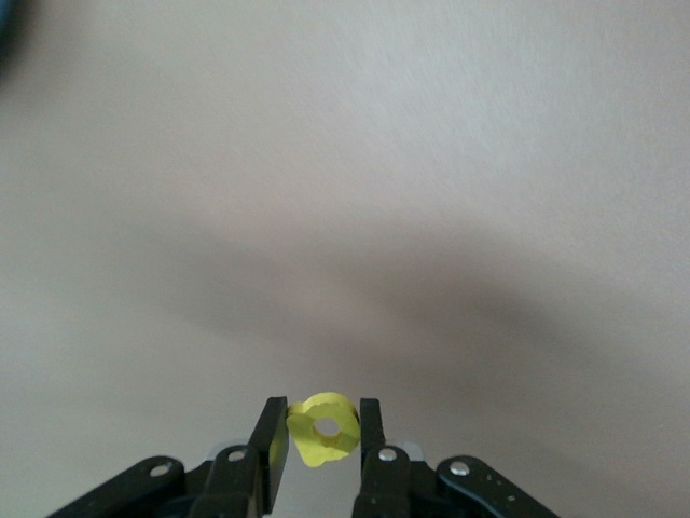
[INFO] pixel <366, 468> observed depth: 11.1 centimeters
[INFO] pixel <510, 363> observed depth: 20.8 centimeters
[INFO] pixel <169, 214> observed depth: 23.1 centimeters
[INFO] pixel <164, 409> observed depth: 26.0 centimeters
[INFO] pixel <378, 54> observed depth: 19.1 centimeters
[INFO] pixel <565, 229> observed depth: 19.0 centimeters
